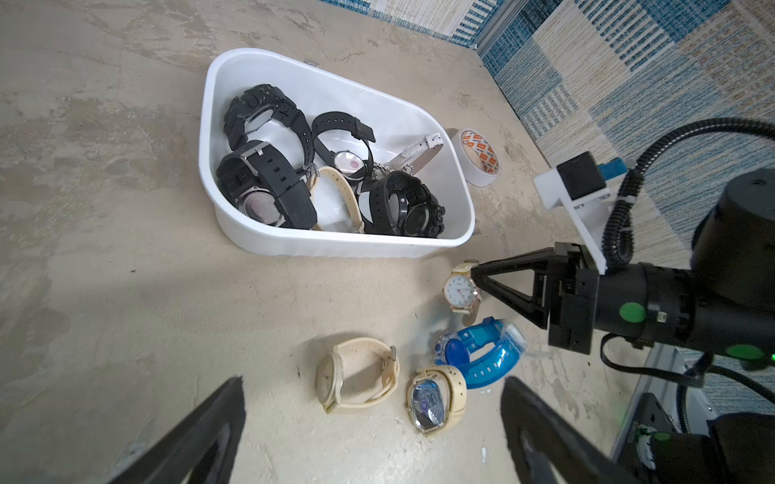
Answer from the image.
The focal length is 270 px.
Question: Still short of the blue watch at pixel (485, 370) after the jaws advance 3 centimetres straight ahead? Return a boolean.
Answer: True

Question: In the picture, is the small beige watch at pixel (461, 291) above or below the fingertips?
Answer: In the picture, the small beige watch at pixel (461, 291) is above the fingertips.

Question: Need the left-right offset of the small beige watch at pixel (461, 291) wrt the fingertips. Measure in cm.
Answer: 9.0 centimetres right.

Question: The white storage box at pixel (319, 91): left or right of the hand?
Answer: Looks like left.

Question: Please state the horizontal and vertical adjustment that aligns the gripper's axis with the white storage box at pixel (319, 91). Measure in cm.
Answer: You'd move 5.4 centimetres left and 8.5 centimetres up.

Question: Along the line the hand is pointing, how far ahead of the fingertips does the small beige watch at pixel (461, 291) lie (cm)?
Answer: That'd be 16.2 centimetres.

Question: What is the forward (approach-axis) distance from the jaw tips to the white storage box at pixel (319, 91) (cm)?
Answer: Looks like 23.4 centimetres.

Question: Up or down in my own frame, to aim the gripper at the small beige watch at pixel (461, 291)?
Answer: You'd move down.

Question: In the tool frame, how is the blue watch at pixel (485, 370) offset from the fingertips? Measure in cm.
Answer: It's 8.5 centimetres right, 9.3 centimetres down and 7.9 centimetres forward.

